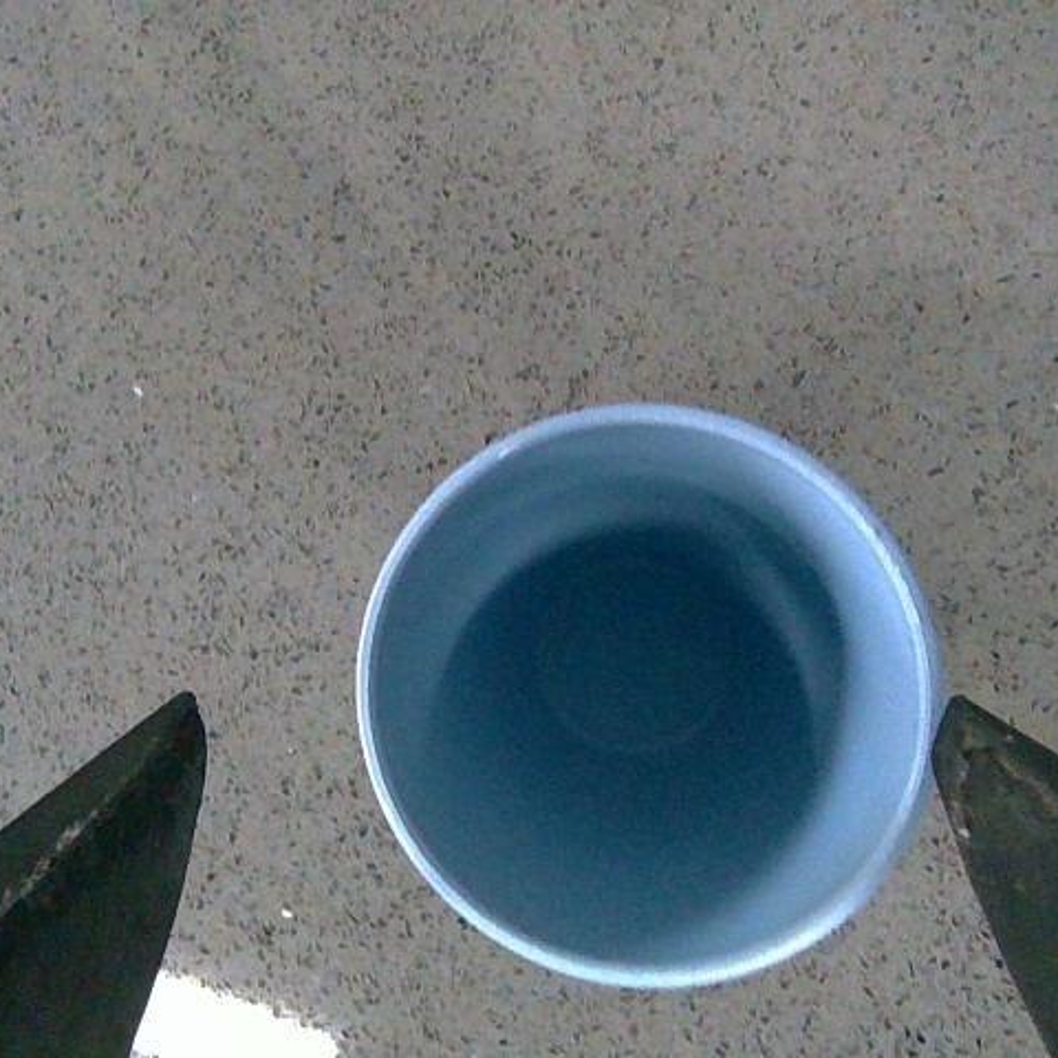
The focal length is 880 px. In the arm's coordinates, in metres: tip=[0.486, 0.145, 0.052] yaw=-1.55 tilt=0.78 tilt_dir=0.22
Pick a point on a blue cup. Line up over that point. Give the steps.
Blue cup: at (646, 677)
Where the gripper would land: (602, 744)
Offset right in the image ≈ 0.010 m
Offset up in the image ≈ 0.016 m
Image right, in the arm's axes = (cos(yaw), sin(yaw)) = (cos(-1.55), sin(-1.55)) = (0.021, -1.000)
Image up, in the arm's axes = (-sin(yaw), cos(yaw)) = (1.000, 0.021)
Move = offset right × image right + offset up × image up = 0.010 × (0.021, -1.000) + 0.016 × (1.000, 0.021) = (0.016, -0.010) m
Target = tip + move = (0.486, 0.145) + (0.016, -0.010) = (0.502, 0.135) m
Length of the move = √(0.016² + (-0.010)²) = 0.019 m
Lined up before the move (within 0.02 m)? 0.019 < 0.02, so yes
